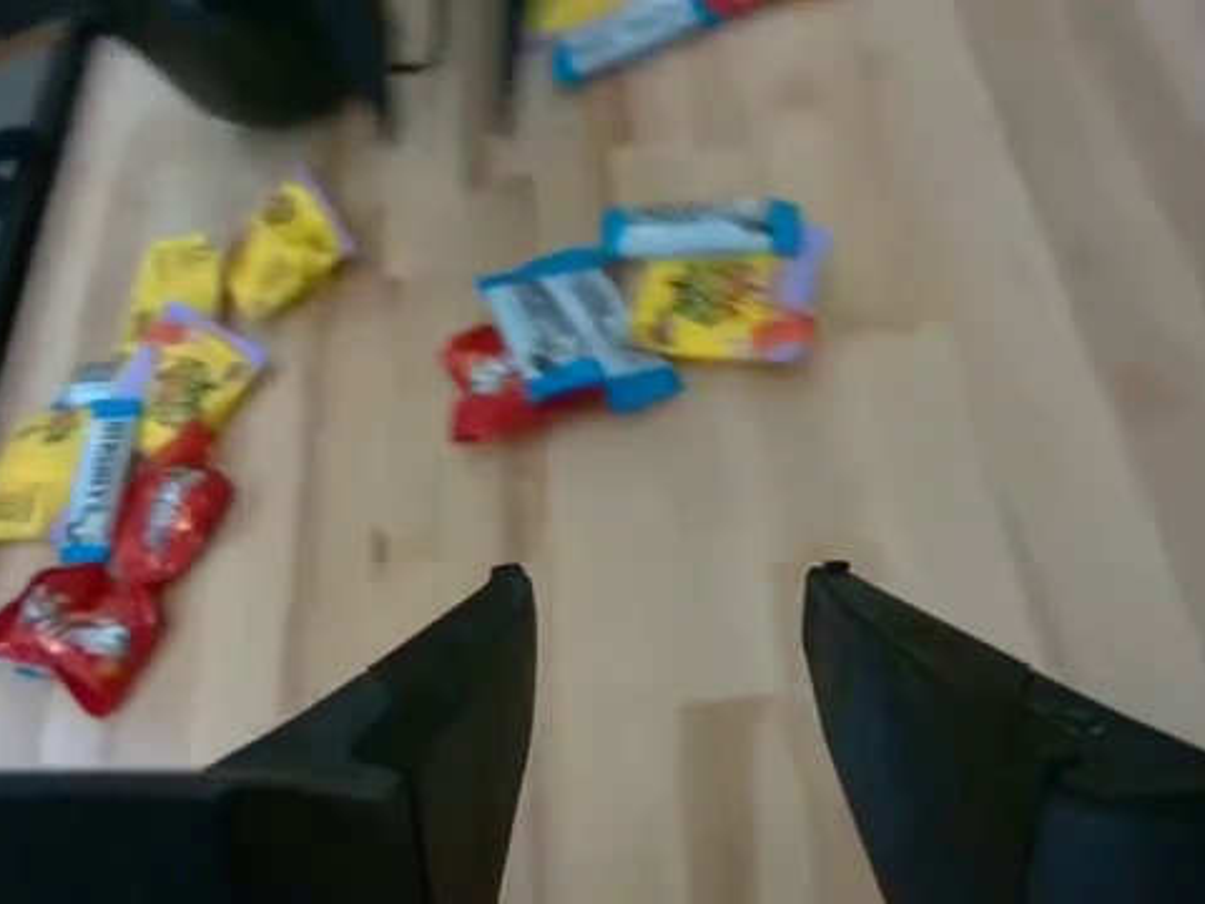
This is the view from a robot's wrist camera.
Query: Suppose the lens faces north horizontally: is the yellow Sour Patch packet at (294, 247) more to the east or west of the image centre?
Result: West.
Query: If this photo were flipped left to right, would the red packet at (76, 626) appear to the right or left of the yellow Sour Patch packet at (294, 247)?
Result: Right.
